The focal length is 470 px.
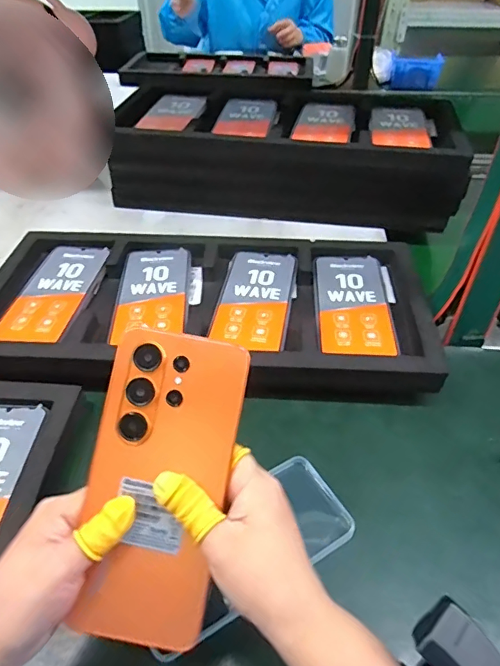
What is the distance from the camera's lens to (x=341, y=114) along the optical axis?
685 mm

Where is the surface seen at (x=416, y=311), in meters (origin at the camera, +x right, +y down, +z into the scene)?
(0.174, -0.022, 0.489)

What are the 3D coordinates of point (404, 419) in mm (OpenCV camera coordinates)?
(147, 82, 448)

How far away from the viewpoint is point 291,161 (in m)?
0.62

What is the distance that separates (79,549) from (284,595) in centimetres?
10.8

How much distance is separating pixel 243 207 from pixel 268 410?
353 mm

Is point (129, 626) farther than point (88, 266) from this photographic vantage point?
No

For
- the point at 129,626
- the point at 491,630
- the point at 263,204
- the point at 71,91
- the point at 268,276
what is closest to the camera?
the point at 129,626

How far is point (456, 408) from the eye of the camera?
0.45 meters

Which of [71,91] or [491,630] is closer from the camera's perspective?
[491,630]

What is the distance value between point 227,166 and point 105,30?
3.265 ft

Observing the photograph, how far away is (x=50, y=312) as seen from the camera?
50.7 centimetres

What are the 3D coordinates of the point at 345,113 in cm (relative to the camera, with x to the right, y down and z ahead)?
(13.9, -32.2, 68.6)

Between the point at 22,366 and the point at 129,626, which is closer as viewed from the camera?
the point at 129,626

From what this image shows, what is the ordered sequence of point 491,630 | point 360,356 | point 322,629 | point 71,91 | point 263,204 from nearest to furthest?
point 322,629
point 491,630
point 360,356
point 263,204
point 71,91

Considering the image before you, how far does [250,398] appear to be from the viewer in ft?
1.53

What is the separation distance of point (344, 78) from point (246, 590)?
1.27 metres

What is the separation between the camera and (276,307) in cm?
51.0

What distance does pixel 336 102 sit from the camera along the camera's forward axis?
0.72 m

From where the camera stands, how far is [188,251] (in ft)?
1.93

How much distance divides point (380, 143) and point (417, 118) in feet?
0.38

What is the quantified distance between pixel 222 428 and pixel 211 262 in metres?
0.32

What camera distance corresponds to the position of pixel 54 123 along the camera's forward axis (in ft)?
2.77
